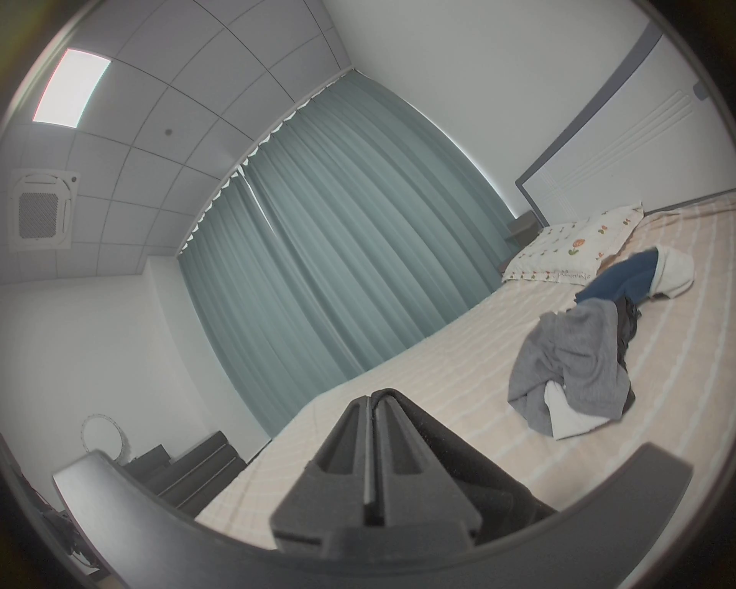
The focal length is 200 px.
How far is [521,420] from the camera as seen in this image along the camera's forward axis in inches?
10.46

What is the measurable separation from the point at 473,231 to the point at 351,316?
115.0 centimetres

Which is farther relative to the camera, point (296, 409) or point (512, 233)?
point (296, 409)

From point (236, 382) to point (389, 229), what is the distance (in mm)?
2398

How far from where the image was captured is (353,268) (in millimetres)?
1563

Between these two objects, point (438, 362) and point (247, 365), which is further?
point (247, 365)

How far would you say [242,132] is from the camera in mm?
1468

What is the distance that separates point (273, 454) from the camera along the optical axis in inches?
28.46

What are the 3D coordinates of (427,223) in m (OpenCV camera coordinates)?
(0.452, -0.531, 1.402)

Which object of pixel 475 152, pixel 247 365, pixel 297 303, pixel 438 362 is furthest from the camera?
pixel 247 365

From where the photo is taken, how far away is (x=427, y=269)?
142.7cm

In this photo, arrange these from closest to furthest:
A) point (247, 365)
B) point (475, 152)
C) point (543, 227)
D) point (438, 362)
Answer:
point (438, 362) < point (543, 227) < point (475, 152) < point (247, 365)

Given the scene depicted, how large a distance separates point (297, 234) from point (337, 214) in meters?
0.402

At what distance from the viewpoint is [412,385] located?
0.698m

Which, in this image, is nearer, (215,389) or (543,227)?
(543,227)

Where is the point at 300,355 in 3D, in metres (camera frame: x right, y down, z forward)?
(-0.619, 0.557, 1.750)

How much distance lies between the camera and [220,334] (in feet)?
6.619

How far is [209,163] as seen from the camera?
1505mm

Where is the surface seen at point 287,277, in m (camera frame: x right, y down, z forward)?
(-0.720, -0.155, 1.717)

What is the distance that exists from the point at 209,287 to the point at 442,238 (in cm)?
257.1

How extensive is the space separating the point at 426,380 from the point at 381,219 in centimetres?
120.6

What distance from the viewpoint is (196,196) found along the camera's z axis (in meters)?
1.728

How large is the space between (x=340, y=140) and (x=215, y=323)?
94.62 inches
